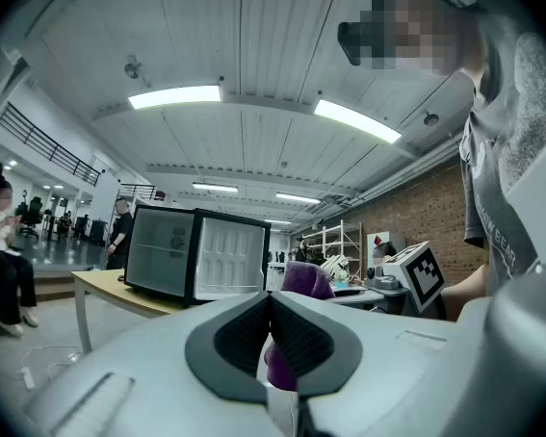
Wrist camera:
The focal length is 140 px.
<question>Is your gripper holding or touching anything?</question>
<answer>Possibly a purple object just behind the jaws, but contact isn't clear.</answer>
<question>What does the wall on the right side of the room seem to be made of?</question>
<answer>The wall on the right seems to be made of brick.</answer>
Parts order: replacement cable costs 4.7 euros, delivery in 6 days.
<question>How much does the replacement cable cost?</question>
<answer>4.7 euros</answer>
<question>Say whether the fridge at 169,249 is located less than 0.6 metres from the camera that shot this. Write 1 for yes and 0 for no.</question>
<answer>0</answer>
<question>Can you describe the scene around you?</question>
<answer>I'm in a large, bright indoor space with long ceiling lights, and there is an open mini fridge on a table to the left. A person in a dark grey T-shirt stands close by on the right, near a box with a black-and-white square marker. More people, a railing and some shelving can be seen in the background.</answer>
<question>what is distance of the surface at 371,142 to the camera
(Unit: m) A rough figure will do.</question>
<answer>2.0 metres.</answer>
